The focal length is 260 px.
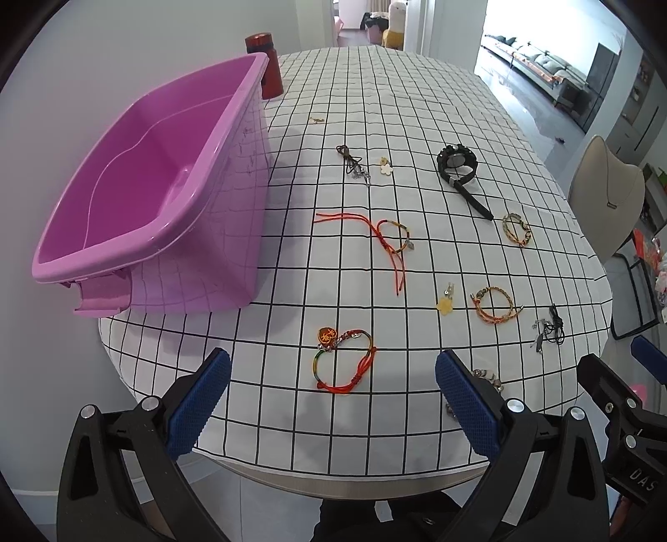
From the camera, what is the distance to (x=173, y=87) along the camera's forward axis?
0.26 m

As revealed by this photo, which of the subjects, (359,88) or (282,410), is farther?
(359,88)

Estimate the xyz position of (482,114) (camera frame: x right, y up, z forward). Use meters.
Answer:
(0.380, 0.419, 0.470)

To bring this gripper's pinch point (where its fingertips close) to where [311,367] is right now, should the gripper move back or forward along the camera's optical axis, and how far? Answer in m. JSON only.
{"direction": "forward", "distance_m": 0.128}

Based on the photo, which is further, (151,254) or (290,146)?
(290,146)

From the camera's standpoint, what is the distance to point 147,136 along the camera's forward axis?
0.971 feet

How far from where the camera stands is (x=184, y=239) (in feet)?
0.47

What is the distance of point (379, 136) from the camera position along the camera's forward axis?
0.41 m

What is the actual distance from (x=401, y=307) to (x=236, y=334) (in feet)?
0.63

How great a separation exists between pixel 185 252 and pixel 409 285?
237mm

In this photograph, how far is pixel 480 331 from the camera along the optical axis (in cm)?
26.3

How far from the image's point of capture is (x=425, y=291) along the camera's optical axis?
0.29 meters

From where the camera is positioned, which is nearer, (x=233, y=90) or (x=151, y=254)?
(x=151, y=254)

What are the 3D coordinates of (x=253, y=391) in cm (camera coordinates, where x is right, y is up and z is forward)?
(-8.7, -12.2, 24.8)

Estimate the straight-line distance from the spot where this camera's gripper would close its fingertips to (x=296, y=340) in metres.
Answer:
0.15

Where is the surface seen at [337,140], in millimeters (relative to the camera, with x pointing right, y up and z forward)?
(7, 248, 412)

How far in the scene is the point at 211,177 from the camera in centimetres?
13.0

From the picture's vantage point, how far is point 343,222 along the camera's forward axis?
1.088 feet

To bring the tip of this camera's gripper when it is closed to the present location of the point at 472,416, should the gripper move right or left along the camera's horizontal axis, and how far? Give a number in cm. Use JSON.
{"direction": "right", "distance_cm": 5.0}

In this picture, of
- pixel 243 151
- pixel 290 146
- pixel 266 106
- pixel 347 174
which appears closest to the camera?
pixel 243 151

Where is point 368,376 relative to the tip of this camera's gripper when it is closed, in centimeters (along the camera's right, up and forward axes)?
(3.6, -6.6, 12.1)

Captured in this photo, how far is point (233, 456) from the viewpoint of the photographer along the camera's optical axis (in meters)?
0.21

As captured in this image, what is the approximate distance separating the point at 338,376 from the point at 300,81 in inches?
28.54

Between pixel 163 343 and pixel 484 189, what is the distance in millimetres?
536

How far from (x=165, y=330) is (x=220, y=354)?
252 millimetres

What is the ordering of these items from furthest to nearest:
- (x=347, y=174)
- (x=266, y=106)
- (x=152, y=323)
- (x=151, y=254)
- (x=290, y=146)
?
1. (x=266, y=106)
2. (x=290, y=146)
3. (x=347, y=174)
4. (x=152, y=323)
5. (x=151, y=254)

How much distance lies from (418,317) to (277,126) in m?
0.45
